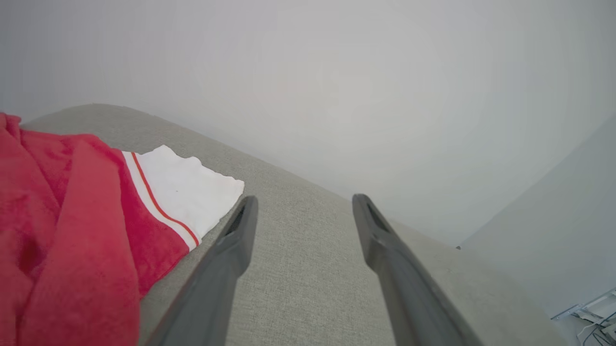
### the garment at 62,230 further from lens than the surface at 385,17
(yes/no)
no

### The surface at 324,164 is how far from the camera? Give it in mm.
Looks like 579mm.

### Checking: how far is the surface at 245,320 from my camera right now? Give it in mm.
Close to 213mm.

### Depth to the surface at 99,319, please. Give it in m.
Roughly 0.138m from the viewpoint.

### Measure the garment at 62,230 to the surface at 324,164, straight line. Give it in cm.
They're about 47.4cm apart.

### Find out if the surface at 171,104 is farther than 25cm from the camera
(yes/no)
yes

